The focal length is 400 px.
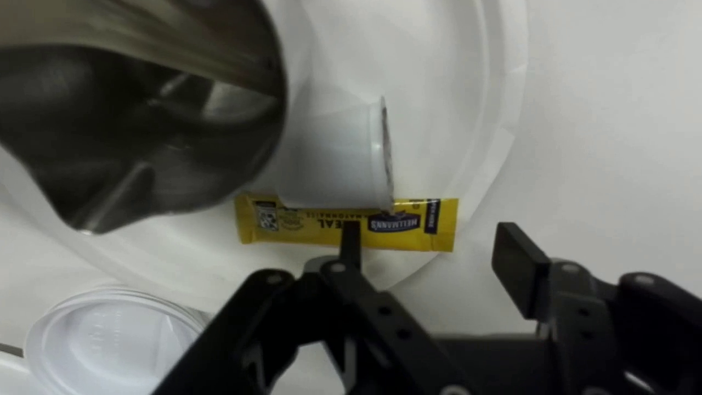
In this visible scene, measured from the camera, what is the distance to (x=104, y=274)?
204 millimetres

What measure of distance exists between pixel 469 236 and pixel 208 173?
15.4 cm

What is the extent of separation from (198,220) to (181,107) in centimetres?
5.9

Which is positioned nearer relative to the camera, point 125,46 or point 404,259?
point 125,46

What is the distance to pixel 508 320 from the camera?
255mm

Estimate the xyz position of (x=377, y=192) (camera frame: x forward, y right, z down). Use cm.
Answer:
(15.5, 0.9, -0.3)

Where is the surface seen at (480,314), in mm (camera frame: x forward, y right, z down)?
(251, 79, 72)

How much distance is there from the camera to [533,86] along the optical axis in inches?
7.38

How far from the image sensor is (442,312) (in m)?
0.248

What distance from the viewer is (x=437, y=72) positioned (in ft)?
0.582

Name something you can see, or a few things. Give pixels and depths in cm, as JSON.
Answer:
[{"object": "jug", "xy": [143, 131], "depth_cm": 12.9}, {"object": "pod", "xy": [337, 156], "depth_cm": 15.3}, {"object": "packet", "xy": [323, 230], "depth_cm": 19.9}, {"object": "plate", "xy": [439, 72], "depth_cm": 17.7}]

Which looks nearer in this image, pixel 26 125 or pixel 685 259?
pixel 26 125

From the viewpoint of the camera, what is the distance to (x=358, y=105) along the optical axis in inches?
7.19

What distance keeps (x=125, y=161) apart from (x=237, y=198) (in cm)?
7.8

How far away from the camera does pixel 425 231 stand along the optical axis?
0.642 feet

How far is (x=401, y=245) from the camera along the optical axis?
0.199 m

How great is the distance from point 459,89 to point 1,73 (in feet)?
0.507

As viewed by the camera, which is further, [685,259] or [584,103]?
[685,259]
